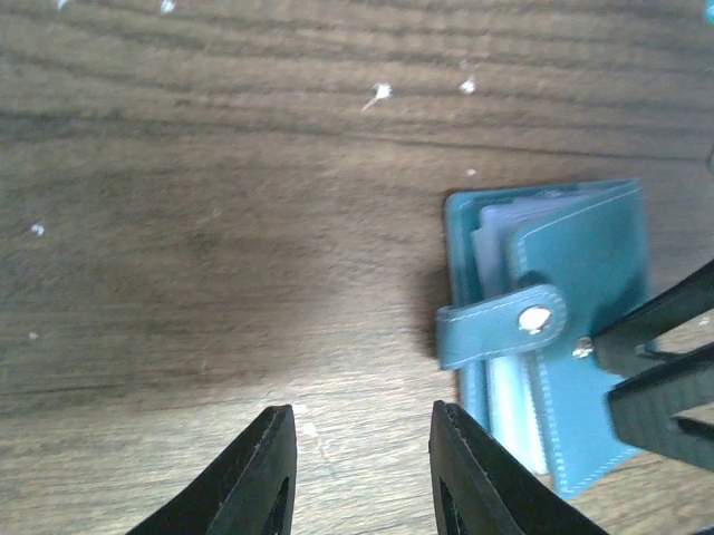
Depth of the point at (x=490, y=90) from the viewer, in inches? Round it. Roughly 6 inches.
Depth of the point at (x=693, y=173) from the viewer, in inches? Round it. Roughly 8 inches.
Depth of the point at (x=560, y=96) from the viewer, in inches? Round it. Roughly 7 inches.
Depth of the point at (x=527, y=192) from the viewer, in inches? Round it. Roughly 6 inches.
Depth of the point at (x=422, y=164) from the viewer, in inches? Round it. Roughly 6 inches.
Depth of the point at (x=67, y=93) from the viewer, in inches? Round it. Roughly 5 inches.
